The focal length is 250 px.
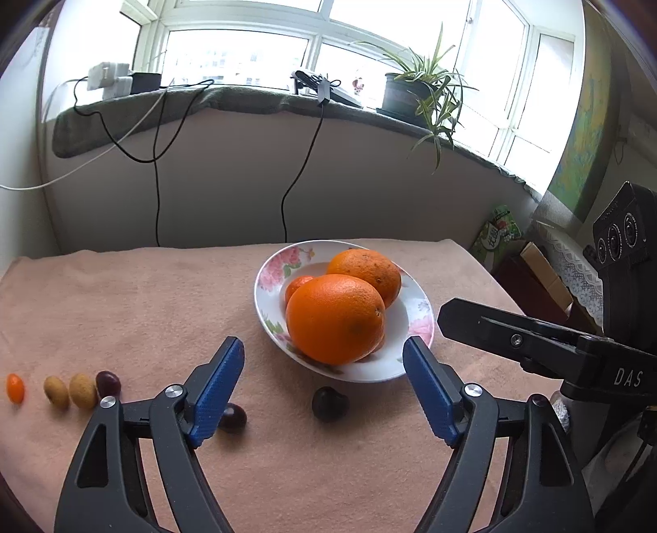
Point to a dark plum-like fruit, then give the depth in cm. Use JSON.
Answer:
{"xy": [329, 404], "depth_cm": 16.3}

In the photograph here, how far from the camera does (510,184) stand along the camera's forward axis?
0.648 meters

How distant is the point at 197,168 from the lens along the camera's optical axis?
341 millimetres

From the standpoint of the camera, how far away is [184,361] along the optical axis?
177 millimetres

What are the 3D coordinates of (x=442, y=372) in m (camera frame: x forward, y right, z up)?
(0.082, 0.044, -0.038)

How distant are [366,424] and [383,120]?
47.9 cm

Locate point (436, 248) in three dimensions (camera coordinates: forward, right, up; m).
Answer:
(0.431, 0.208, 0.044)

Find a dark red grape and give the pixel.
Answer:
(108, 382)

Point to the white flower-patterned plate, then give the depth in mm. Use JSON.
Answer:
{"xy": [415, 324], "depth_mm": 238}

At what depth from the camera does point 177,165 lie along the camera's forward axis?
323mm

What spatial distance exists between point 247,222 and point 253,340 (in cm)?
28.0

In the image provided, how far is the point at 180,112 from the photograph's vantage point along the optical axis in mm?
274

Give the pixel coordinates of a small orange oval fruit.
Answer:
(15, 388)

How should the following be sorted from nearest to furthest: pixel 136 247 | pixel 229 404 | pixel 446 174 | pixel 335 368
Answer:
pixel 229 404 → pixel 335 368 → pixel 136 247 → pixel 446 174

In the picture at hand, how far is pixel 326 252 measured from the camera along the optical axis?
0.295m

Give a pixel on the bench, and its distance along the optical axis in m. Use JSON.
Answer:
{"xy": [144, 295], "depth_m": 0.210}

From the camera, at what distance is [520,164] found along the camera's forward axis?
1397mm

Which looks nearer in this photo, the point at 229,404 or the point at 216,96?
the point at 229,404

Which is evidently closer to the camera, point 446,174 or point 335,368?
point 335,368

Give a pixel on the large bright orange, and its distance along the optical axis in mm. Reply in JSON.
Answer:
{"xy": [335, 318], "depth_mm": 150}

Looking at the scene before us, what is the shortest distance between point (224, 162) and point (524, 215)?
110.5cm

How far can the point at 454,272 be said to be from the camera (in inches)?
14.83

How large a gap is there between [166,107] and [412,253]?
1.496 feet
